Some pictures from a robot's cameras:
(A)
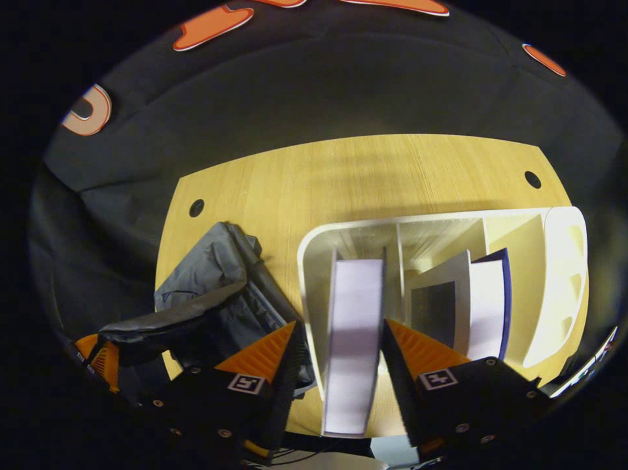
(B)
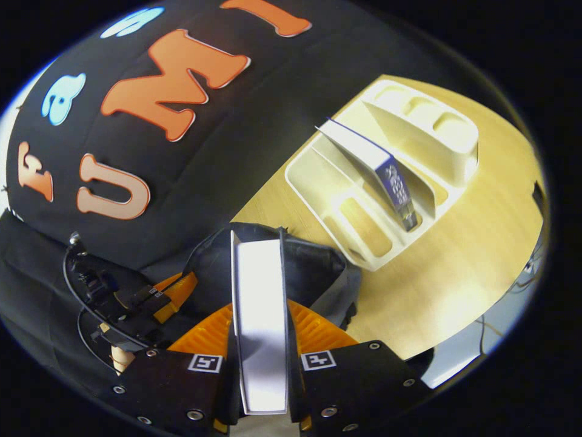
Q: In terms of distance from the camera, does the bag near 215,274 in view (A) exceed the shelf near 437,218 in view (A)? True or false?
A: true
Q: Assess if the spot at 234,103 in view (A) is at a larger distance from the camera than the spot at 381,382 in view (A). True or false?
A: true
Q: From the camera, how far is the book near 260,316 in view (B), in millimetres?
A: ~106 mm
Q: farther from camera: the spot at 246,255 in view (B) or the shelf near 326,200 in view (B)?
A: the shelf near 326,200 in view (B)
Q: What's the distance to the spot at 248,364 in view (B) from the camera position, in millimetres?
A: ~87 mm
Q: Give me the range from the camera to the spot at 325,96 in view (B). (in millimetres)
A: ~576 mm
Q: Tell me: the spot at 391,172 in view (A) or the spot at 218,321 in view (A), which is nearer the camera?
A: the spot at 218,321 in view (A)
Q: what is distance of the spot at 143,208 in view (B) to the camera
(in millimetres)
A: ~598 mm
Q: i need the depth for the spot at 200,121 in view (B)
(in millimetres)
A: ~481 mm
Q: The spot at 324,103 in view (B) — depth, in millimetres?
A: ~597 mm
